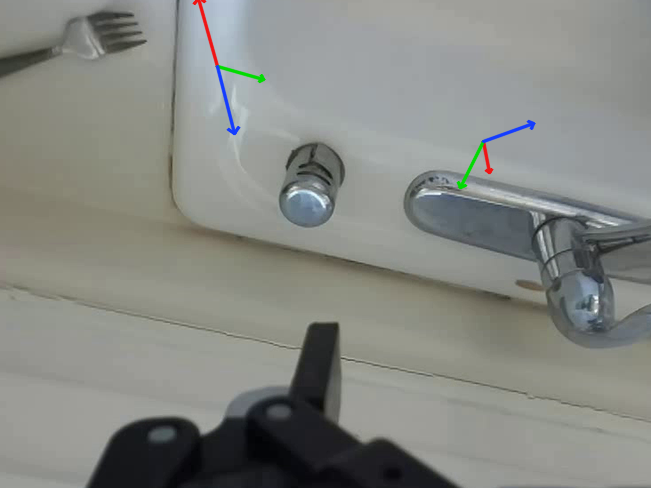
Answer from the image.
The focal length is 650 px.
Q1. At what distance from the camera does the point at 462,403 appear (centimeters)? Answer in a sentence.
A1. The depth is 51.4 cm.

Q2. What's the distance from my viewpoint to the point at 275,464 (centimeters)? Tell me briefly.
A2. 10.6 cm.

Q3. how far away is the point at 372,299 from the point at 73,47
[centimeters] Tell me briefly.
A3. Around 29.6 cm, point to point.

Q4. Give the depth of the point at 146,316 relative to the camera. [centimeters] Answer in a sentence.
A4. I'd say 51.7 cm.

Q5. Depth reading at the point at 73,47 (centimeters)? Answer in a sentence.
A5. The depth is 49.8 cm.

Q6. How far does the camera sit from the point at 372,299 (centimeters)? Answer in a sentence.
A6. The camera is 55.8 cm from the point at 372,299.

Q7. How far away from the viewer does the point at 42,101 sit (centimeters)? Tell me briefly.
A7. Looks like 52.9 cm.

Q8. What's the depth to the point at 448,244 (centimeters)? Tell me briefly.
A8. Estimated at 54.2 cm.

